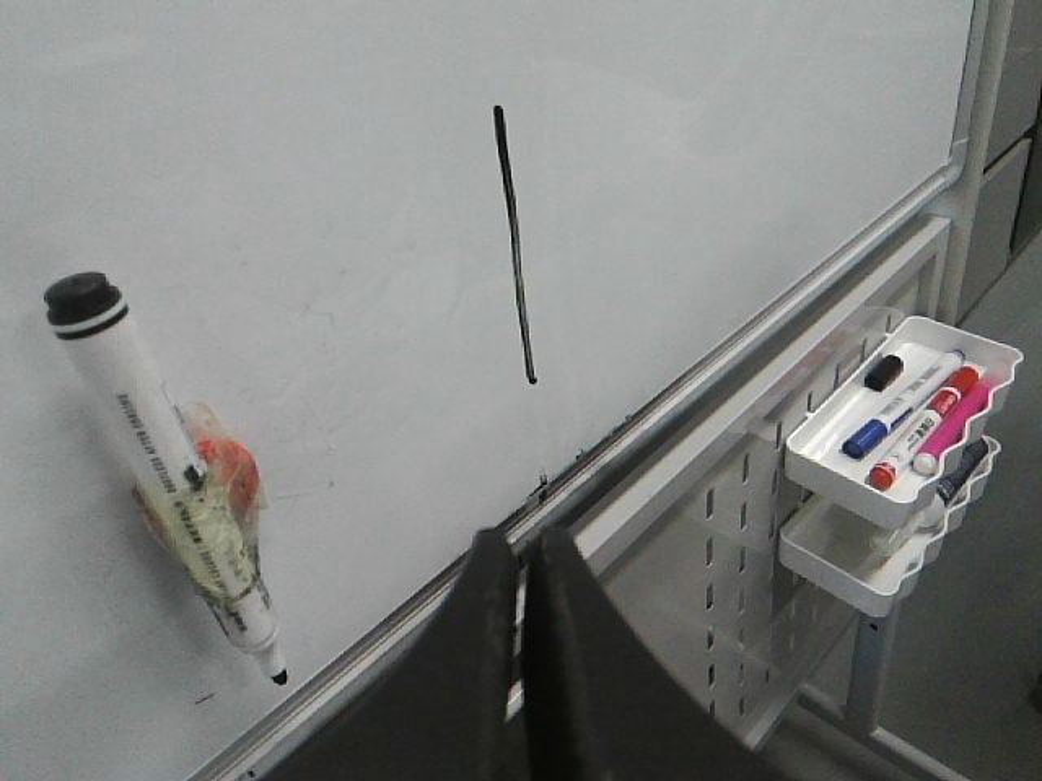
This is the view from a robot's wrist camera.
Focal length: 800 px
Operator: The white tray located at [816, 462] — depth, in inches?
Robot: Depth: 20.7 inches.
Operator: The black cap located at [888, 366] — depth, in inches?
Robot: Depth: 23.8 inches.
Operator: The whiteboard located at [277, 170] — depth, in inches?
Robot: Depth: 8.4 inches.
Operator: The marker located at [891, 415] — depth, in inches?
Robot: Depth: 22.2 inches.
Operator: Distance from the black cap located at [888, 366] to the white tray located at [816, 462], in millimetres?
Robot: They're about 130 millimetres apart.
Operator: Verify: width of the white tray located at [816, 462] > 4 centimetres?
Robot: yes
